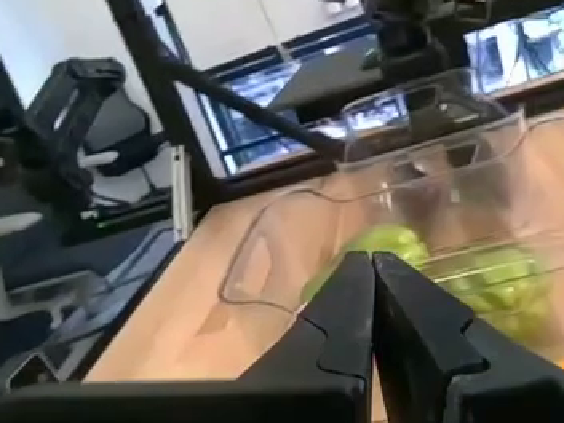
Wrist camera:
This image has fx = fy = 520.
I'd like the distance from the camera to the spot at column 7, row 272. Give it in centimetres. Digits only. 182.5
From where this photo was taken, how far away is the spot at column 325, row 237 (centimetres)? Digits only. 58.4
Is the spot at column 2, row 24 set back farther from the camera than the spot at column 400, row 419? Yep
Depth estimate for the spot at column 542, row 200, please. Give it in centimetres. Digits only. 47.9
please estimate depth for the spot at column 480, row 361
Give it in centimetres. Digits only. 6.1
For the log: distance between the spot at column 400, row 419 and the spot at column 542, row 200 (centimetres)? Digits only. 46.2
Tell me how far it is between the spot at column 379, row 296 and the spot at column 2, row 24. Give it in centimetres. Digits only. 325.6
